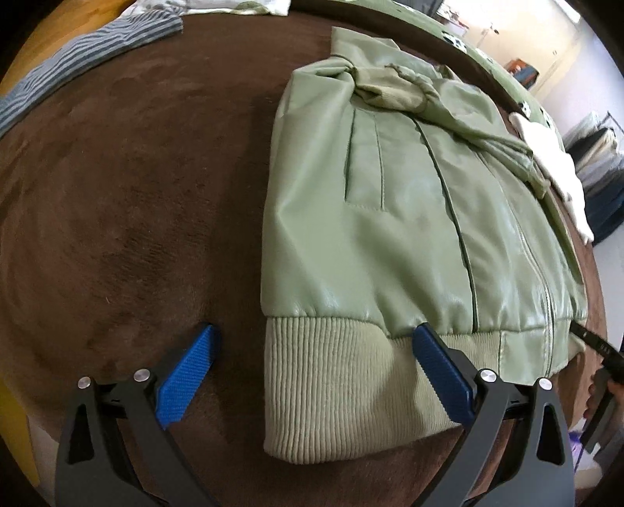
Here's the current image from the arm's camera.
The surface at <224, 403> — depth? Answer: ~9.2 cm
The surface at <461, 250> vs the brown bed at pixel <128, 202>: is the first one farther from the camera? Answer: yes
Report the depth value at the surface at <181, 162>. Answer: ~12.9 cm
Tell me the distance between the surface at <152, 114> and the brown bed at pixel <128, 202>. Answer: ~10.0 cm
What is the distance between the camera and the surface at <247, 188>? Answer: ~13.4 cm
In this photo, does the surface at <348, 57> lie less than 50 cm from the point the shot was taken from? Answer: yes
